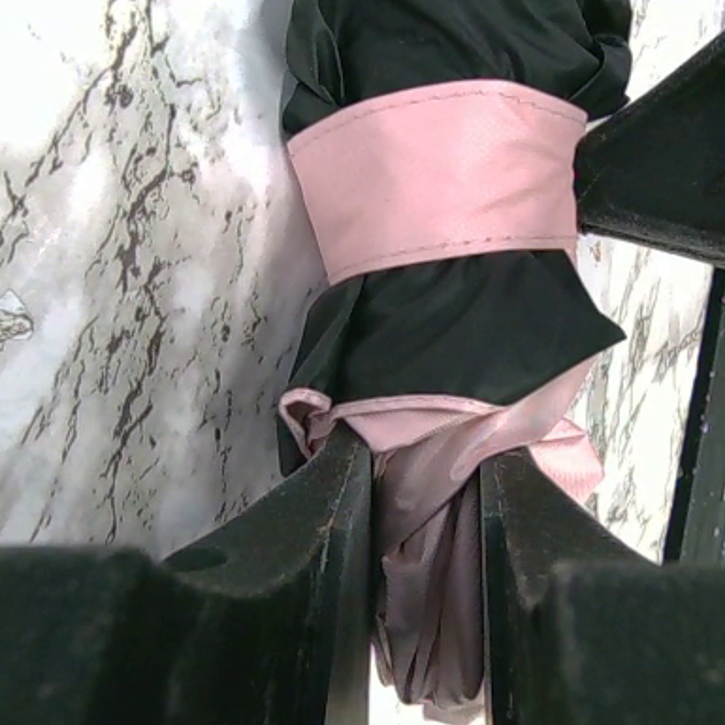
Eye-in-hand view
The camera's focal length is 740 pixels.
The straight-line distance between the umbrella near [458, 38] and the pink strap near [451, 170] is 23 millimetres.
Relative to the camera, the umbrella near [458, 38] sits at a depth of 128 millimetres.
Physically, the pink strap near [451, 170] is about 52 millimetres in length.
